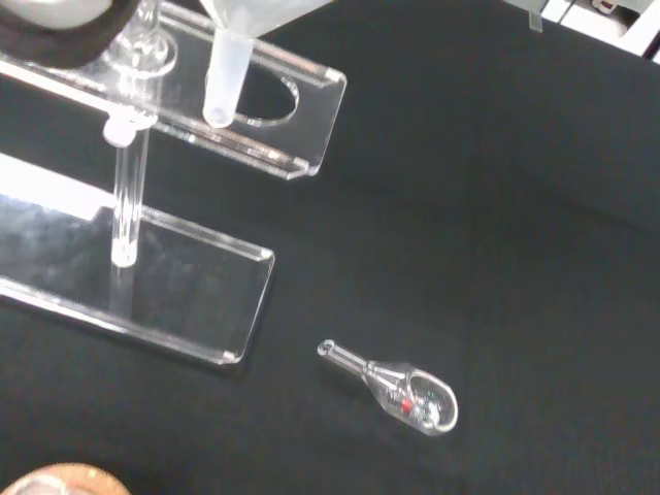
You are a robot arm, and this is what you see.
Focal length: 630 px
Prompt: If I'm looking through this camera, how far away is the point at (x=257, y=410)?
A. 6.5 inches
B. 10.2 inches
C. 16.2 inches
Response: C

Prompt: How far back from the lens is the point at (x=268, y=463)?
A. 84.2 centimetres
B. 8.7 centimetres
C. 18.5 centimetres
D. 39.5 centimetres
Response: D

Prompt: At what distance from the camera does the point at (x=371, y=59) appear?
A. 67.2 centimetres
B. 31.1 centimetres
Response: A

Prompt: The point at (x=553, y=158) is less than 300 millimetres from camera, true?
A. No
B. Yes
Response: A

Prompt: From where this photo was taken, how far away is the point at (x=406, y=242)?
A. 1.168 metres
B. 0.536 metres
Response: B

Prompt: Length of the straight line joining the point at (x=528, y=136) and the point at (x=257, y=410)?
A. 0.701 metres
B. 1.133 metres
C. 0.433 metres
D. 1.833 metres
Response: C

